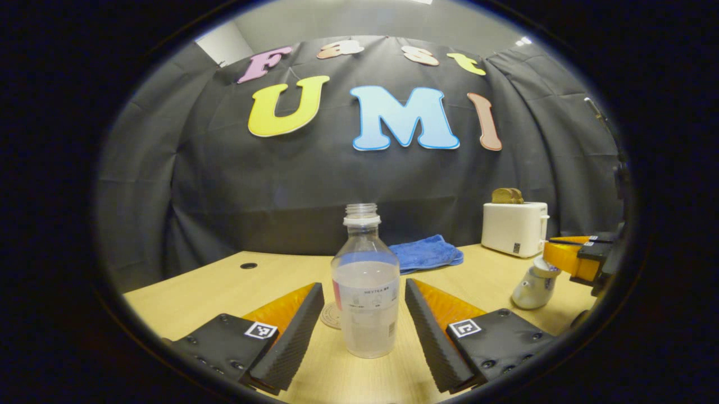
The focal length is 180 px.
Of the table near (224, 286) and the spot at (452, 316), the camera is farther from the table near (224, 286).
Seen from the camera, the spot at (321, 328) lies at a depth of 20.1 centimeters.
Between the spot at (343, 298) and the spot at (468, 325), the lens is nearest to the spot at (468, 325).
